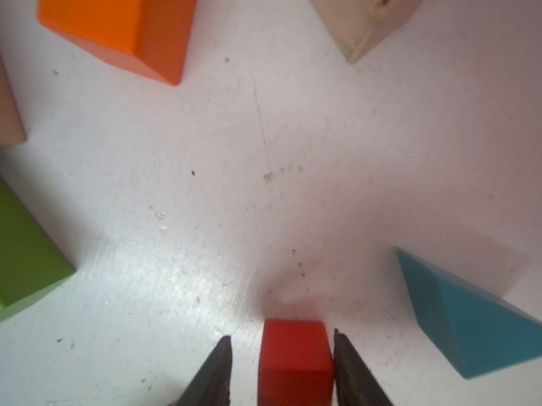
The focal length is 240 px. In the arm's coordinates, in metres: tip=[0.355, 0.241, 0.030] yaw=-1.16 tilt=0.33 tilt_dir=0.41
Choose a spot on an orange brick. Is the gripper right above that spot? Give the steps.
Orange brick: pixel (115, 32)
Spot straight below the gripper: (288, 348)
Offset right in the picture: about -0.052 m
Offset up in the picture: about 0.103 m
Picture right, in the arm's axes = (cos(yaw), sin(yaw)) = (cos(-1.16), sin(-1.16)) = (0.399, -0.917)
Picture up, in the arm's axes = (-sin(yaw), cos(yaw)) = (0.917, 0.399)
Move = offset right * picture right + offset up * picture up = -0.052 * (0.399, -0.917) + 0.103 * (0.917, 0.399) = (0.074, 0.089) m
New position = tip + move = (0.355, 0.241) + (0.074, 0.089) = (0.429, 0.330) m
Length of the move = sqrt(0.074^2 + 0.089^2) = 0.116 m
Lined up (within 0.02 m)? 0.116 >= 0.02, so no
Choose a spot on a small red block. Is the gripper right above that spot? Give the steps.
Small red block: pixel (293, 352)
Spot straight below the gripper: (288, 348)
Offset right in the picture: about 0.002 m
Offset up in the picture: about 0.006 m
Picture right, in the arm's axes = (cos(yaw), sin(yaw)) = (cos(-1.16), sin(-1.16)) = (0.399, -0.917)
Picture up, in the arm's axes = (-sin(yaw), cos(yaw)) = (0.917, 0.399)
Move = offset right * picture right + offset up * picture up = 0.002 * (0.399, -0.917) + 0.006 * (0.917, 0.399) = (0.006, 0.001) m
New position = tip + move = (0.355, 0.241) + (0.006, 0.001) = (0.361, 0.242) m
Length of the move = sqrt(0.006^2 + 0.001^2) = 0.006 m
Lined up (within 0.02 m)? 0.006 < 0.02, so yes
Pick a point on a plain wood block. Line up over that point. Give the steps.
Plain wood block: pixel (362, 25)
Spot straight below the gripper: (288, 348)
Offset right in the picture: about 0.023 m
Offset up in the picture: about 0.108 m
Picture right, in the arm's axes = (cos(yaw), sin(yaw)) = (cos(-1.16), sin(-1.16)) = (0.399, -0.917)
Picture up, in the arm's axes = (-sin(yaw), cos(yaw)) = (0.917, 0.399)
Move = offset right * picture right + offset up * picture up = 0.023 * (0.399, -0.917) + 0.108 * (0.917, 0.399) = (0.108, 0.022) m
New position = tip + move = (0.355, 0.241) + (0.108, 0.022) = (0.463, 0.263) m
Length of the move = sqrt(0.108^2 + 0.022^2) = 0.110 m
Lined up to begin with (within 0.02 m)? 0.110 >= 0.02, so no
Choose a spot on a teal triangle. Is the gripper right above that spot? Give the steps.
Teal triangle: pixel (473, 323)
Spot straight below the gripper: (288, 348)
Offset right in the picture: about 0.065 m
Offset up in the picture: about 0.016 m
Picture right, in the arm's axes = (cos(yaw), sin(yaw)) = (cos(-1.16), sin(-1.16)) = (0.399, -0.917)
Picture up, in the arm's axes = (-sin(yaw), cos(yaw)) = (0.917, 0.399)
Move = offset right * picture right + offset up * picture up = 0.065 * (0.399, -0.917) + 0.016 * (0.917, 0.399) = (0.041, -0.053) m
New position = tip + move = (0.355, 0.241) + (0.041, -0.053) = (0.396, 0.188) m
Length of the move = sqrt(0.041^2 + (-0.053)^2) = 0.067 m
Lined up (within 0.02 m)? 0.067 >= 0.02, so no
